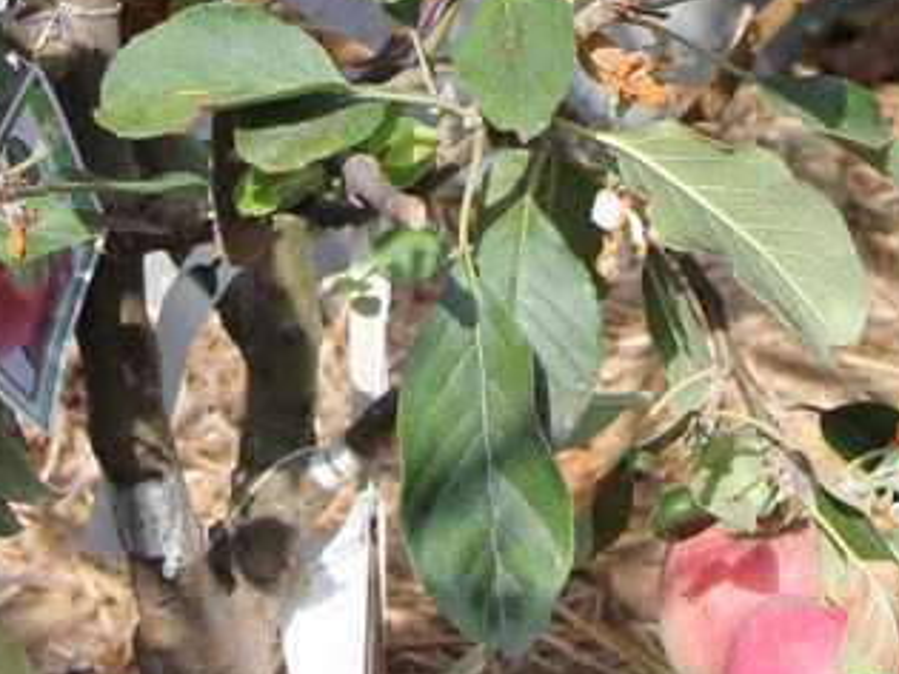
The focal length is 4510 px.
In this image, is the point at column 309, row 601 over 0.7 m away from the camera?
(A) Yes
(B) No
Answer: (A) Yes
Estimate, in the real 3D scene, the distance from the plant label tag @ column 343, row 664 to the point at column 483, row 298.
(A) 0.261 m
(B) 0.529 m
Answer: (A) 0.261 m
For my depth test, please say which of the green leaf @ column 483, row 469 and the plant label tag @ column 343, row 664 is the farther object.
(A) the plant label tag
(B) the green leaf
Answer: (A) the plant label tag
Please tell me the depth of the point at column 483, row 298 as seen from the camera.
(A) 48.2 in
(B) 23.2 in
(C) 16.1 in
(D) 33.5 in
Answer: (A) 48.2 in
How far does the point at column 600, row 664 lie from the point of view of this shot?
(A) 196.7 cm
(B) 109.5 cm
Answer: (A) 196.7 cm
